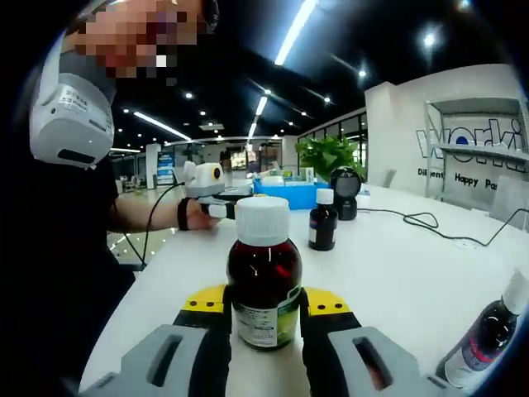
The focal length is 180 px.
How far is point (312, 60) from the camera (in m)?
2.253
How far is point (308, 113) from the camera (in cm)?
471.4
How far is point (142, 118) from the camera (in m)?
3.617
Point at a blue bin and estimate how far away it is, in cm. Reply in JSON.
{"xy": [300, 196], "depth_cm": 53.4}
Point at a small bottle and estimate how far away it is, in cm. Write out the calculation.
Position in the image: (324, 215)
Endpoints: (321, 250), (326, 188)
Span in pixels = sqrt((326 - 321)**2 + (250 - 188)**2) = 62 px
Actual span ~ 9.9 cm
Distance from the camera = focal length * actual span / span in pixels = 180 * 9.9 / 62 = 28.7 cm
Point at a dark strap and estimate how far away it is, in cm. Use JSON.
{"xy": [183, 207], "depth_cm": 33.5}
